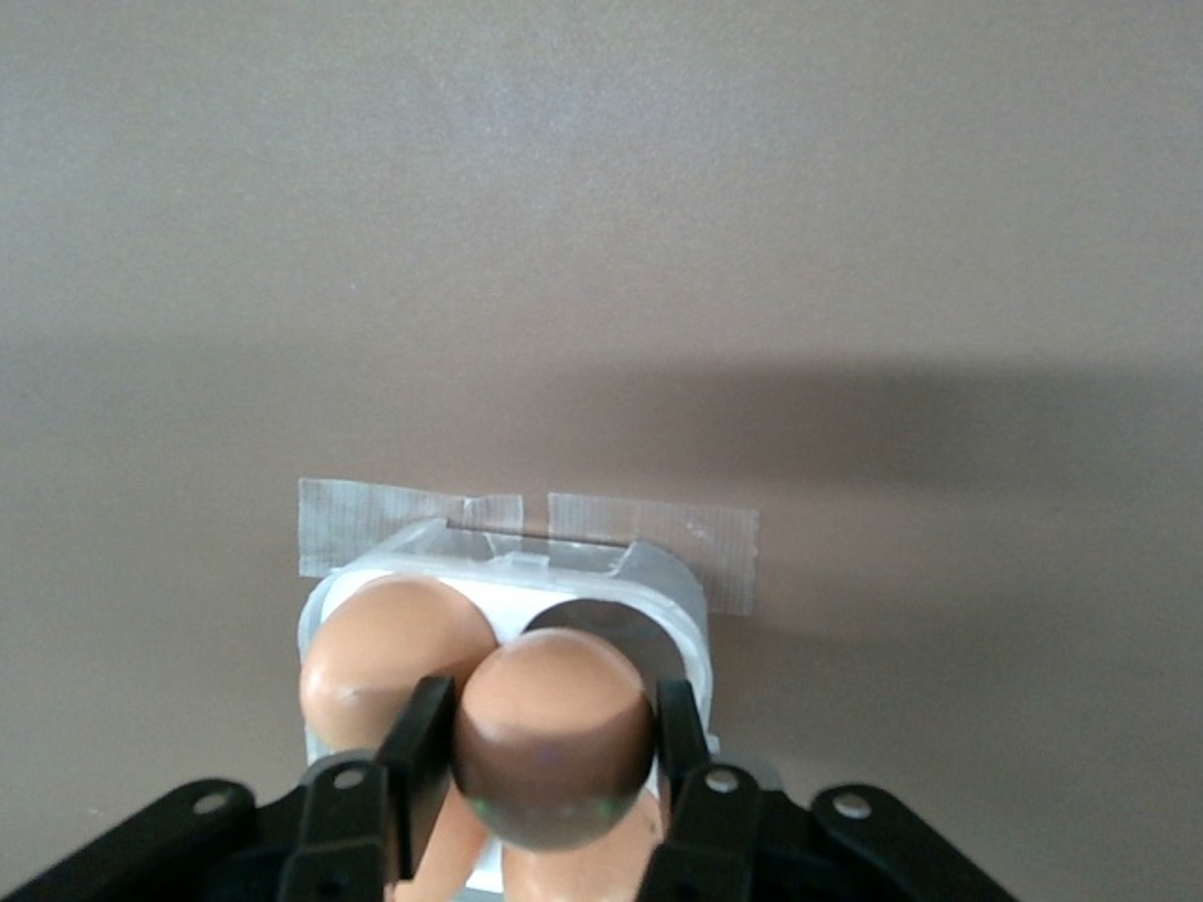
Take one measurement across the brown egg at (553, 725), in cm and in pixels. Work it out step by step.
Actual size: about 4.2 cm
Endpoints: (553, 628), (553, 848)
Apparent size = 848 - 628 = 220 px
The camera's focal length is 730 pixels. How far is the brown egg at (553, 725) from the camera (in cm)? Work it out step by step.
Distance = focal length * actual size / apparent size = 730 * 4.2 / 220 = 13.9 cm
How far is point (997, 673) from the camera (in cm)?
19.2
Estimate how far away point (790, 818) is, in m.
0.113
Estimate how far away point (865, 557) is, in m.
0.190
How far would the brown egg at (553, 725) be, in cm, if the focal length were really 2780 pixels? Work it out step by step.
Distance = focal length * actual size / apparent size = 2780 * 4.2 / 220 = 53.1 cm
